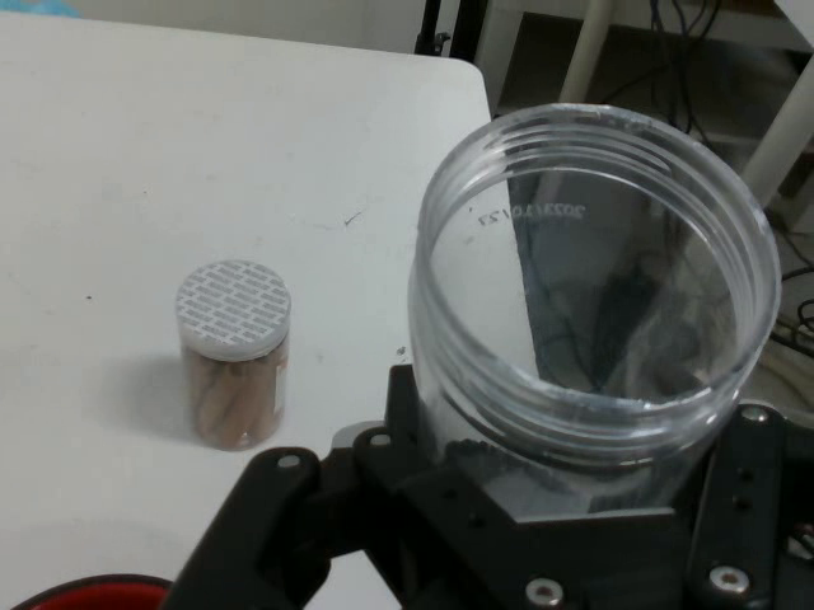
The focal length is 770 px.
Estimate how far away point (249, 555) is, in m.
0.110
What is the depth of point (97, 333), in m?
0.549
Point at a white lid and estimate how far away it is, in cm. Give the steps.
Position in the image: (233, 304)
Opposite edges: (176, 311), (289, 311)
Span in the image = 289 - 176 = 113 px
Actual span: about 6.1 cm
Distance = focal length * actual span / span in the image = 770 * 6.1 / 113 = 41.6 cm
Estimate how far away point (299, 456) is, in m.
0.139
